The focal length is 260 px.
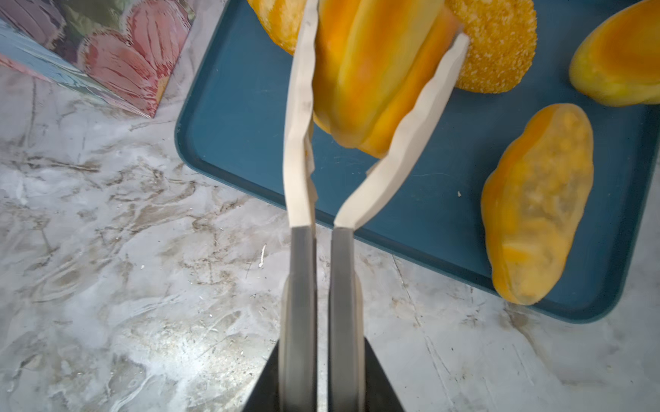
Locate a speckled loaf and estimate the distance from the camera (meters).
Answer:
(495, 38), 0.188 meters

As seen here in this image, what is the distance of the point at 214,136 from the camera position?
0.770 feet

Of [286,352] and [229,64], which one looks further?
[229,64]

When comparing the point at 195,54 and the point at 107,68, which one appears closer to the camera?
the point at 107,68

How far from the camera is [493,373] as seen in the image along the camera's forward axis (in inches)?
8.12

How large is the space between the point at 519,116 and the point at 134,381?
0.394 m

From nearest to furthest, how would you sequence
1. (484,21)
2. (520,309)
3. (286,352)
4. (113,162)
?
(286,352) < (484,21) < (520,309) < (113,162)

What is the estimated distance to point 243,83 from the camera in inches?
9.35

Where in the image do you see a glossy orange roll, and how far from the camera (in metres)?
[377,77], 0.096 metres

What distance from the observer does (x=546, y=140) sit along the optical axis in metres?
0.174

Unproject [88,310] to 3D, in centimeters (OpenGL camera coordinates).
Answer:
(-21.8, -8.9, -22.4)

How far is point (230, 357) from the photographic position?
215 mm

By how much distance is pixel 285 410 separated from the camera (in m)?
0.061

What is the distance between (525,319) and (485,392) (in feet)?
0.205

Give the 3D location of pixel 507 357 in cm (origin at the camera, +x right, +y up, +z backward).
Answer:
(14.0, -11.3, -20.7)

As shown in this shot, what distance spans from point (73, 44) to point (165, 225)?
0.450 ft

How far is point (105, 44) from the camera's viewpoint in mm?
190

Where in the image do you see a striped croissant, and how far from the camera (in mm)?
[275, 14], 202 mm

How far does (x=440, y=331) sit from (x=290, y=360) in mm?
186

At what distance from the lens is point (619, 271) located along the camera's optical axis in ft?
0.656

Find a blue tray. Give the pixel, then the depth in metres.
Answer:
[239, 137], 0.233 metres
